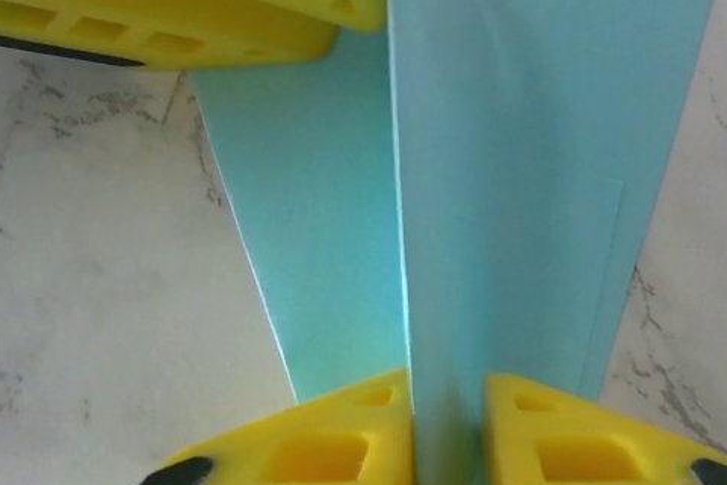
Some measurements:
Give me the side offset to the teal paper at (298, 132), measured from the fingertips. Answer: Around 3.0 cm to the left.
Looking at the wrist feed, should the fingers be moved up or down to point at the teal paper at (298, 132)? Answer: Needs to go up.
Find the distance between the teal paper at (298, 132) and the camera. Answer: Somewhere near 11.4 cm.
